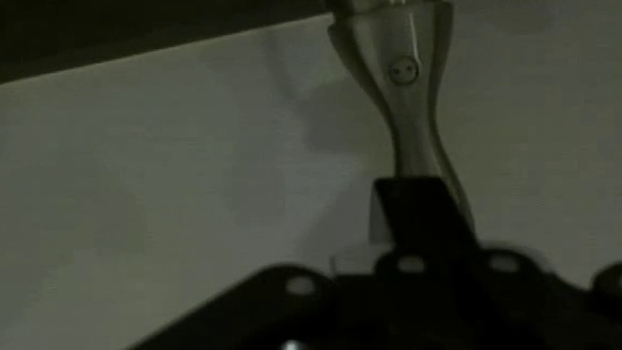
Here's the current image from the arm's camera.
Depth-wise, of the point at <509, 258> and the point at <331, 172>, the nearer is the point at <509, 258>.
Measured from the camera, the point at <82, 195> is 17 inches away.
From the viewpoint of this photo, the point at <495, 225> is 17 inches away.
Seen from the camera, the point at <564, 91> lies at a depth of 16 inches.
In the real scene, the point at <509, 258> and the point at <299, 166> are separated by 12 inches, point to point.
